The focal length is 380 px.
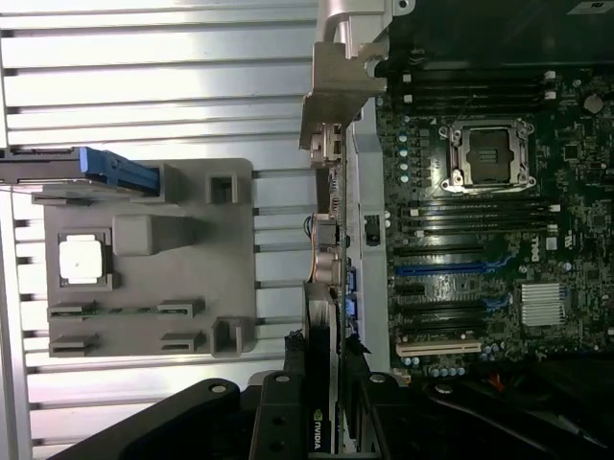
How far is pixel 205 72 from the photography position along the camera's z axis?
399 mm

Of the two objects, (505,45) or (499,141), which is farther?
(499,141)

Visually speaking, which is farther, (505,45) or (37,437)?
(37,437)

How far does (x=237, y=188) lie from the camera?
1.193 ft

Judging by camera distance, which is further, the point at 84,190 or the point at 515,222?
the point at 515,222

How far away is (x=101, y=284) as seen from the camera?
386mm

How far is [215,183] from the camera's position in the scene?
369 mm

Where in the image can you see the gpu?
(324, 259)

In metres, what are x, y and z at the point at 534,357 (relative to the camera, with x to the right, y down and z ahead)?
(0.244, 0.132, 0.399)

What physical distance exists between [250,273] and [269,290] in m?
0.028

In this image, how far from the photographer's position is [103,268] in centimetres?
38.3

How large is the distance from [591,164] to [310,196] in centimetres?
29.9

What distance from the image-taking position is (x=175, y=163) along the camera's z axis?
399mm

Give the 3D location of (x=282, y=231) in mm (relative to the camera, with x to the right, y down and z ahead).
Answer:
(-26, -3, 411)

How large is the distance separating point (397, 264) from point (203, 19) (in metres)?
0.329

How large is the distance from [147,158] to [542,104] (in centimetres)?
42.2

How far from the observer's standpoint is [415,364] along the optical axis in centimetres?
39.2

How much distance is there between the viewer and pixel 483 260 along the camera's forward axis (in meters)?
0.397
